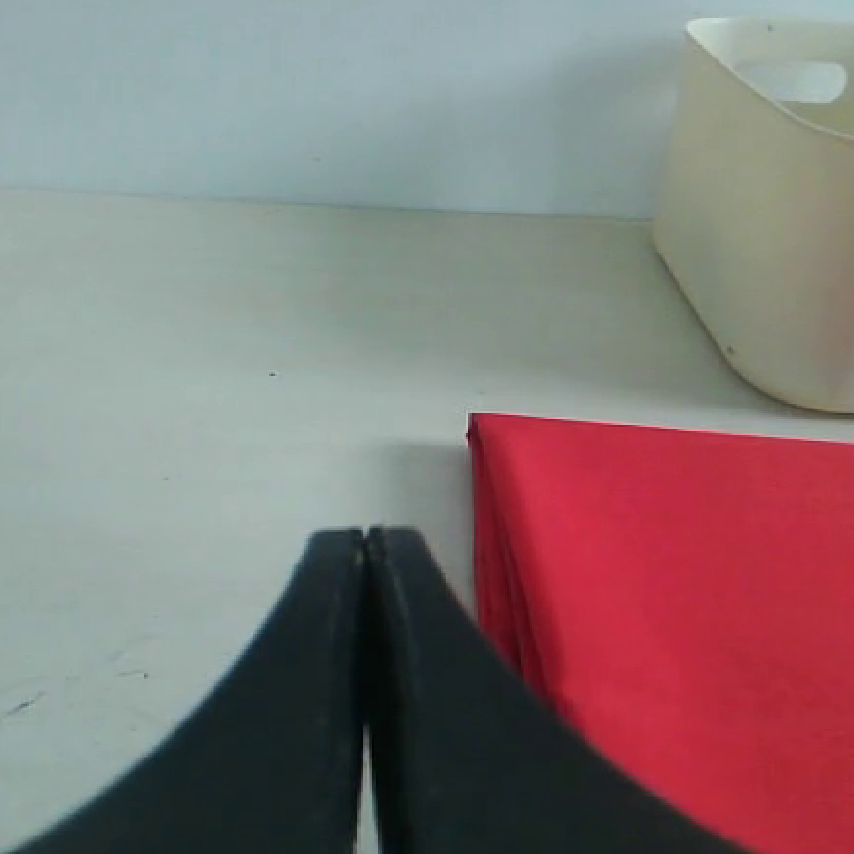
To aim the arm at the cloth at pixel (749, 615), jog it 13 centimeters to the right and 13 centimeters down.
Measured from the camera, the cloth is 33 centimeters away.
